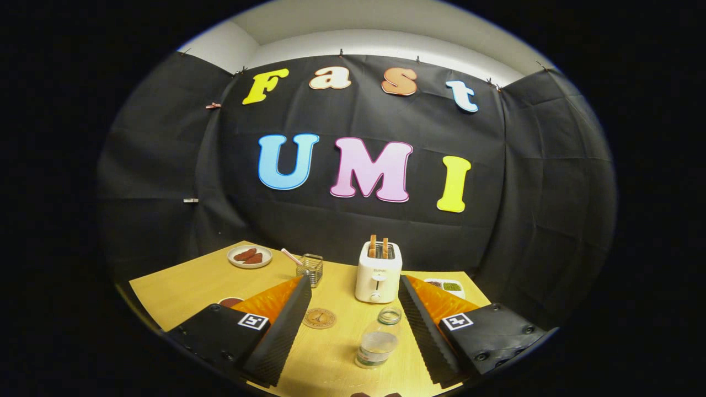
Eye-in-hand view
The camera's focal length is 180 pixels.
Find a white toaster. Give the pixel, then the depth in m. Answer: <378, 274>, 0.442 metres
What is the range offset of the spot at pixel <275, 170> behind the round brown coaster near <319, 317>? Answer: around 0.431 metres
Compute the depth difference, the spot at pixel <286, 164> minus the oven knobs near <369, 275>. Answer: not in this picture
